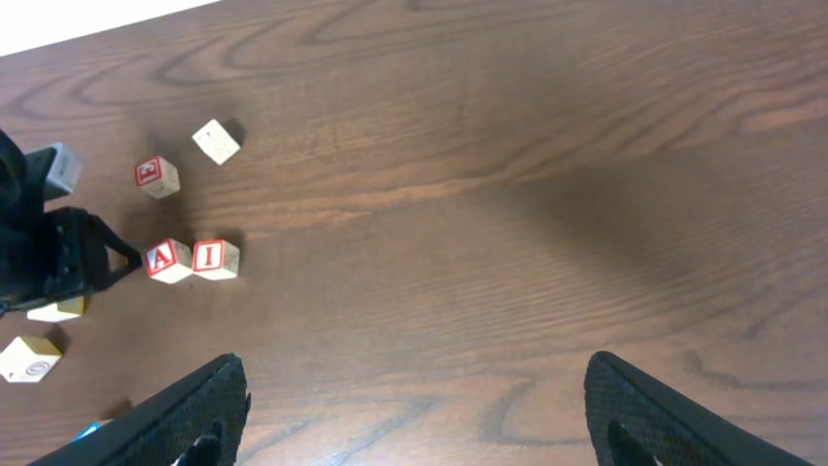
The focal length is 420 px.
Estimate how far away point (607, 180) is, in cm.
40.0
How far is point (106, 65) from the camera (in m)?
0.54
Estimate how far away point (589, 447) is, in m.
0.33
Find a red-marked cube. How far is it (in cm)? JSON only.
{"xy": [157, 176], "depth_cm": 43.7}
